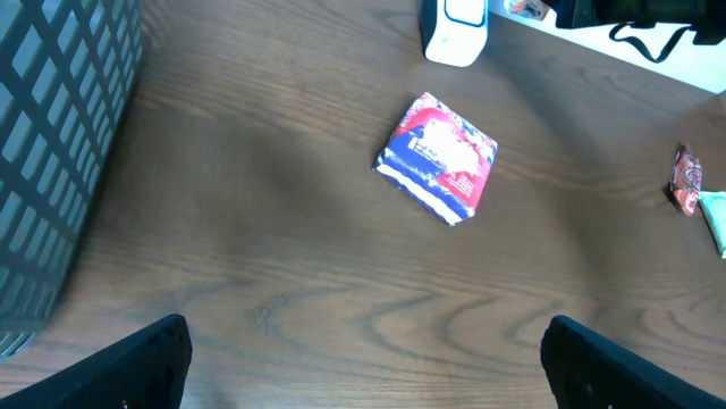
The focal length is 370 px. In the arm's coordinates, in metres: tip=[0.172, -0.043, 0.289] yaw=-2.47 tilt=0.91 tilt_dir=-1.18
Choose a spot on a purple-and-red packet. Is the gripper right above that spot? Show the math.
Purple-and-red packet: pixel (437, 155)
Going straight down, the gripper lands at: (254, 353)
Error right in the picture ≈ 0.189 m
Error up in the picture ≈ 0.236 m
Picture right, in the arm's axes = (cos(yaw), sin(yaw)) = (cos(-2.47), sin(-2.47)) = (-0.783, -0.622)
Picture up, in the arm's axes = (-sin(yaw), cos(yaw)) = (0.622, -0.783)
Move = error right * picture right + error up * picture up = 0.189 * (-0.783, -0.622) + 0.236 * (0.622, -0.783) = (-0.001, -0.302) m
Target = tip + move = (0.172, -0.043) + (-0.001, -0.302) = (0.171, -0.345) m
Distance to move = sqrt((-0.001)^2 + (-0.302)^2) = 0.302 m
Lined up (within 0.02 m)? 0.302 >= 0.02, so no
